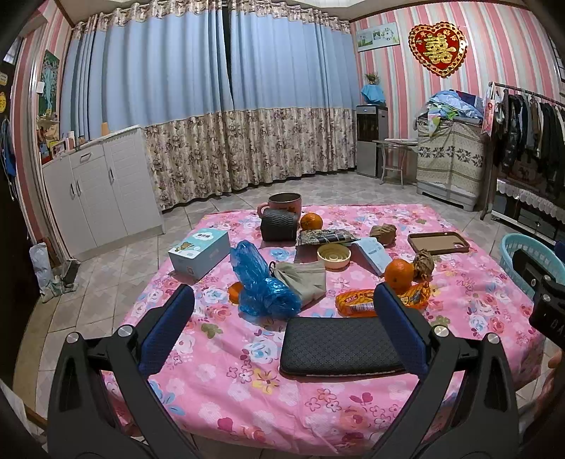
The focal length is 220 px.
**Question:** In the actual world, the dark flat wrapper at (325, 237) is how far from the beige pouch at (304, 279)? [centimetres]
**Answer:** 10

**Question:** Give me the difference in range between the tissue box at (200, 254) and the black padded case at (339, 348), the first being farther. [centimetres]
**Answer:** 16

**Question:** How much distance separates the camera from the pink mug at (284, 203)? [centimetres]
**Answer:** 49

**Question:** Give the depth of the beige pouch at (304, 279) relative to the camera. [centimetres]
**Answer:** 32

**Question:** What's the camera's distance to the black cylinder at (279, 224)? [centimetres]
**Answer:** 44

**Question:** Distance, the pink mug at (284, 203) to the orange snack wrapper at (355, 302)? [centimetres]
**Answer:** 28

